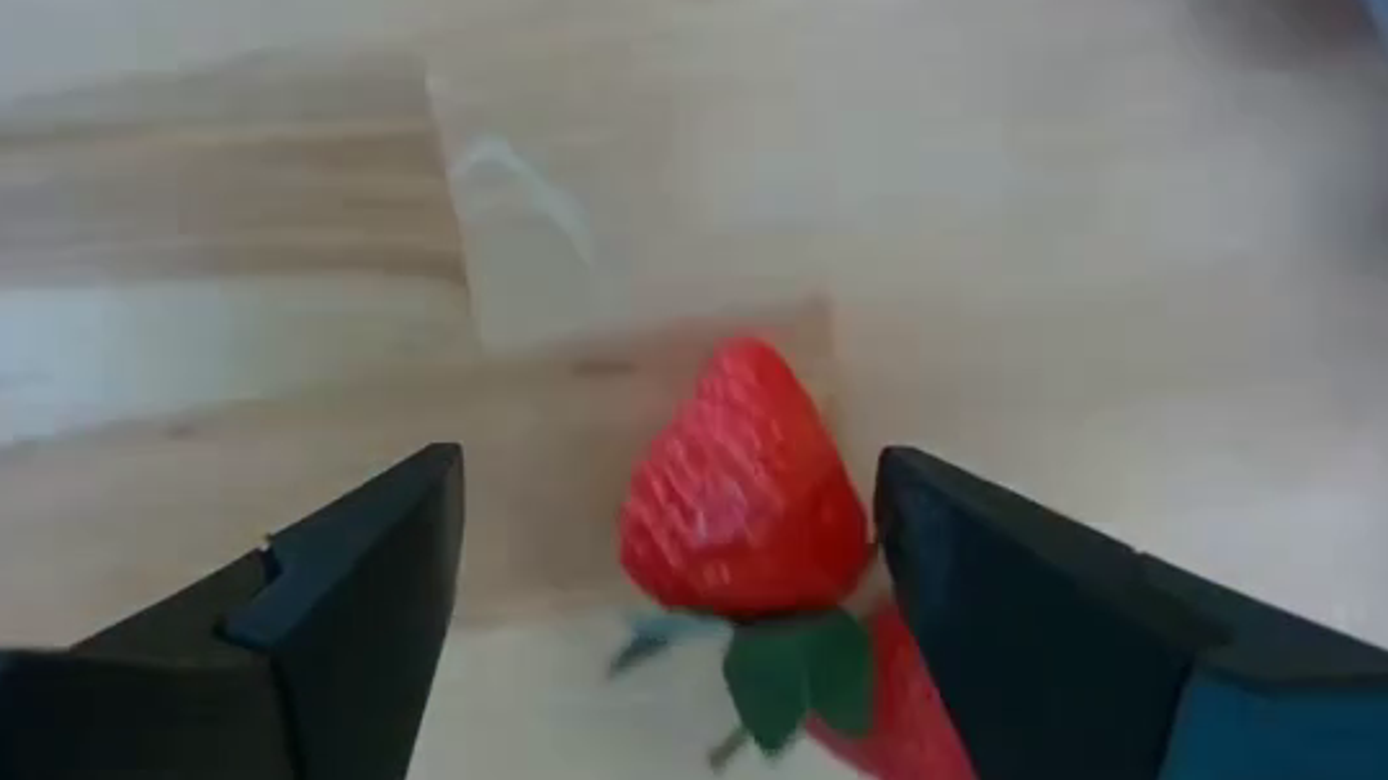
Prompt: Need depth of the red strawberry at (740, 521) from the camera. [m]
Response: 0.105 metres, roughly.

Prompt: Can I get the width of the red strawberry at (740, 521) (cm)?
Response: roughly 3.1 centimetres

